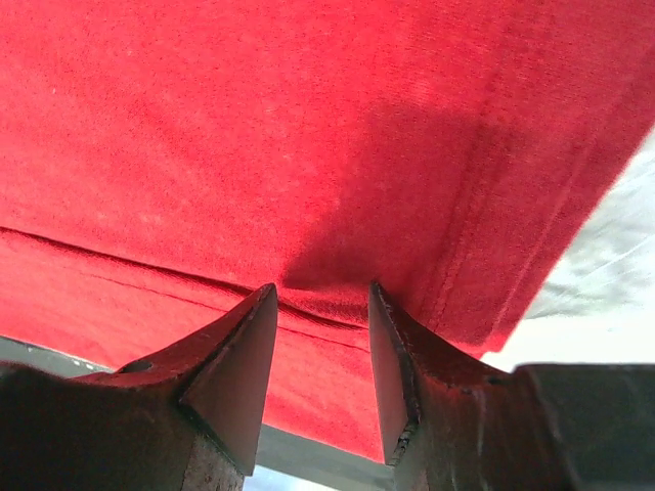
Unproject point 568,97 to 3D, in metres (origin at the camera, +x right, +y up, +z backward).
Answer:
(0.052, 0.033, -0.090)

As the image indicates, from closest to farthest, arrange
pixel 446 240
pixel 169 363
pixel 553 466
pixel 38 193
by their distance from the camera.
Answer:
pixel 553 466, pixel 169 363, pixel 446 240, pixel 38 193

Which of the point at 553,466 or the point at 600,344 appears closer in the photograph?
the point at 553,466

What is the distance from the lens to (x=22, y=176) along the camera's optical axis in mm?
149

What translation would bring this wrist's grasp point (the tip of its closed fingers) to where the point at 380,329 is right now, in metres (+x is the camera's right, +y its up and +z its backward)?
(0.018, -0.006, 0.037)

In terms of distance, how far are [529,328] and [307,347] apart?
88mm

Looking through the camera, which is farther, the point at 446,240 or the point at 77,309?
the point at 77,309

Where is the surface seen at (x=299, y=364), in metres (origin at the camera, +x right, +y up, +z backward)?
(-0.017, -0.056, -0.185)

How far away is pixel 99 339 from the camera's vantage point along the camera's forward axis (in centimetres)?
21.4

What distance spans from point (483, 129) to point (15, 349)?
14.96 inches

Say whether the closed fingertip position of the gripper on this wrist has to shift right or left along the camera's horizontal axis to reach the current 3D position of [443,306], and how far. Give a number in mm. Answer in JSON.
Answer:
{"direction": "right", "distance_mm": 42}

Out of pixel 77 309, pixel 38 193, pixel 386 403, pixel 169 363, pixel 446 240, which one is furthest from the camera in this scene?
pixel 77 309

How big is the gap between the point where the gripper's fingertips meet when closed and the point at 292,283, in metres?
0.011

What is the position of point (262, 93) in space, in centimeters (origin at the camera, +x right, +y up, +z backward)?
(-1.9, 3.9, -10.5)

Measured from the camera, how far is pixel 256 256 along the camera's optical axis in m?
0.146

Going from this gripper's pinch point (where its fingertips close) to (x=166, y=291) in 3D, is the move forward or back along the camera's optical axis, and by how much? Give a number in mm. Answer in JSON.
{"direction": "forward", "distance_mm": 21}

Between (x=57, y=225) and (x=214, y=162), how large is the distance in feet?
0.289

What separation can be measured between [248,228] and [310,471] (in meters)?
0.290

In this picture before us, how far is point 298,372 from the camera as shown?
189mm

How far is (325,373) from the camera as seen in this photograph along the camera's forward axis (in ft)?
0.605

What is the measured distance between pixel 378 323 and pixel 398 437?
0.043m

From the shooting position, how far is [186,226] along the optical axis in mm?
145

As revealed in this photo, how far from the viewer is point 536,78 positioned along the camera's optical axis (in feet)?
0.291

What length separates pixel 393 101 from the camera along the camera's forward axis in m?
0.099

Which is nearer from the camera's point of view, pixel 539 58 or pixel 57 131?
pixel 539 58

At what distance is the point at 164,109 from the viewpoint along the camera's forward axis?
0.381ft

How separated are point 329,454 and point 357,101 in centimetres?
28.0
